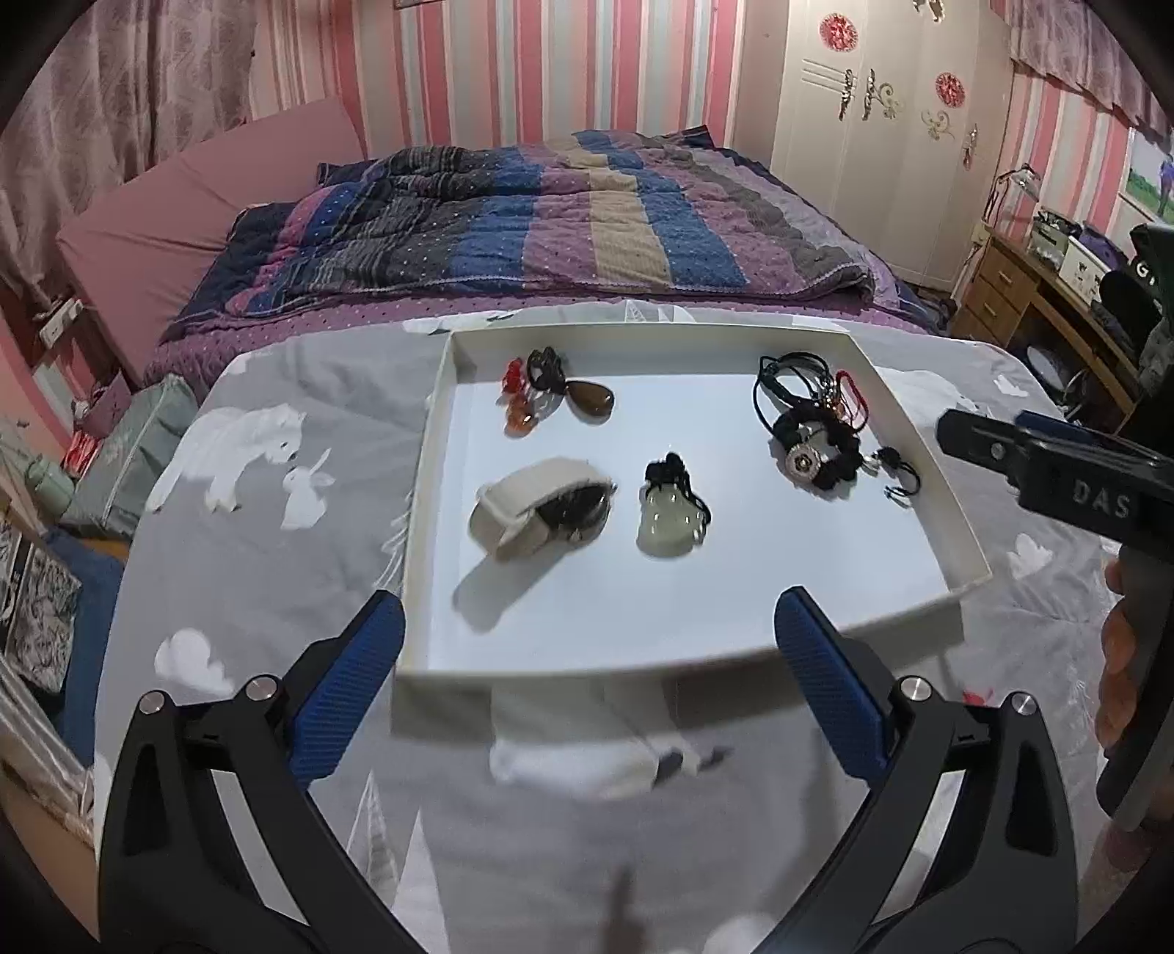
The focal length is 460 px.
Operator: Which has more distance from the camera: the grey cloth or the white tray?
Robot: white tray
Operator: I'm trying to figure out if the brown stone or the pale green pendant is closer to the camera. Which?
Robot: pale green pendant
Operator: How long would the pale green pendant be if I held it up to a ruler? I need it in inches. Number only.
Robot: 2
